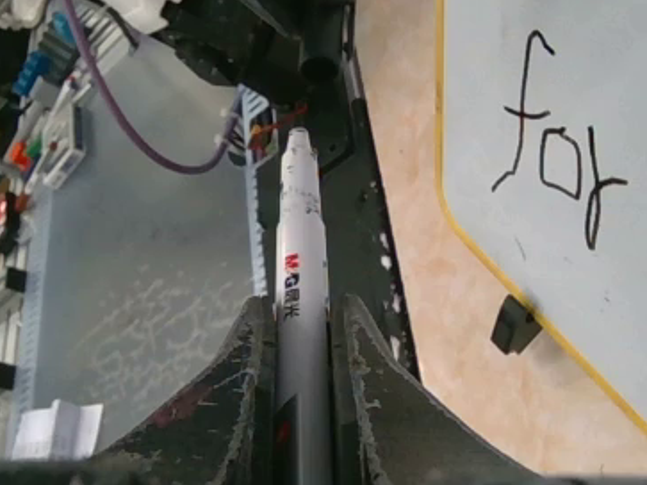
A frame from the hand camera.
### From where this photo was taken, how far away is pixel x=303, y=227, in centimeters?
About 15.6 centimeters.

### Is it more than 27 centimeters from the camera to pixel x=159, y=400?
Yes

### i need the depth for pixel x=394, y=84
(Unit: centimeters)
56.8 centimeters.

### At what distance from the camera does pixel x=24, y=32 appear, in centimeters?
Approximately 144.0 centimeters.

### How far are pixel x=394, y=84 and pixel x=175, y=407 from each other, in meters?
Around 0.499 meters.

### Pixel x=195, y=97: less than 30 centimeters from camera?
No

